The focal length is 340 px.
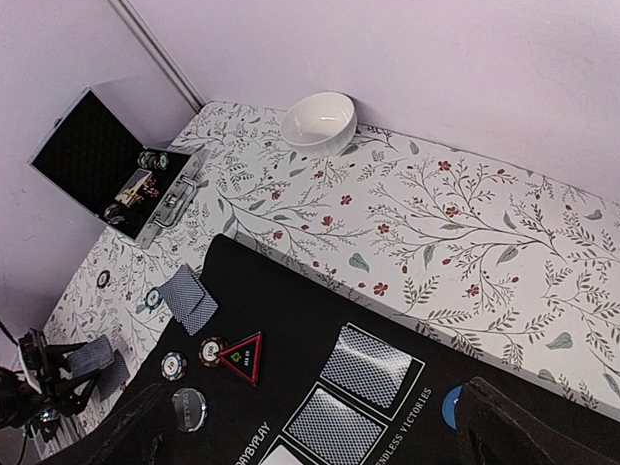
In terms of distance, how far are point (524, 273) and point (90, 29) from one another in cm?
88.1

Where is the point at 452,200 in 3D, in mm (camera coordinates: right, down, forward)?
(181, -41, 407)

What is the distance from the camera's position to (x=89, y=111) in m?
0.580

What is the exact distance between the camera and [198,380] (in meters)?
0.410

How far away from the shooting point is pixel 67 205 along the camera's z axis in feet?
2.135

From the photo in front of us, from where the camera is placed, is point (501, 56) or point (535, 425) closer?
point (535, 425)

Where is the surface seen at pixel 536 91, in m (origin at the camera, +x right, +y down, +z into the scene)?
(0.239, -0.149, 0.284)

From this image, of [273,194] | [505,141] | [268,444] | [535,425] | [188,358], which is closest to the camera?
[535,425]

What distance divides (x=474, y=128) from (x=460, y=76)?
0.081 m

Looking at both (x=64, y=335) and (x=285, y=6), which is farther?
(x=64, y=335)

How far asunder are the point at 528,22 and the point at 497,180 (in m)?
0.214

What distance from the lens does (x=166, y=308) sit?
19.56 inches

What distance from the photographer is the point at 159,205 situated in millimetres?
585

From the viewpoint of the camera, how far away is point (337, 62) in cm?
44.1

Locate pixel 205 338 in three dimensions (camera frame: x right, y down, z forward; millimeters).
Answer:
(-144, 146, 440)

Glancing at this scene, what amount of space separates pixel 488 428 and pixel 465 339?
27.8 centimetres

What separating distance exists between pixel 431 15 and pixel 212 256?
0.422 metres

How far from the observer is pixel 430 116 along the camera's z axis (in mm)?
427

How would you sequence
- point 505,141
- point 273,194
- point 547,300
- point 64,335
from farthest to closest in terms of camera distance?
point 64,335
point 273,194
point 505,141
point 547,300

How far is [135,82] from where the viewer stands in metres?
0.673

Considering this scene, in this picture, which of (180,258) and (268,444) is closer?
(268,444)

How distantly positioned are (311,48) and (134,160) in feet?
1.645

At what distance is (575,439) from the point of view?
0.214 meters
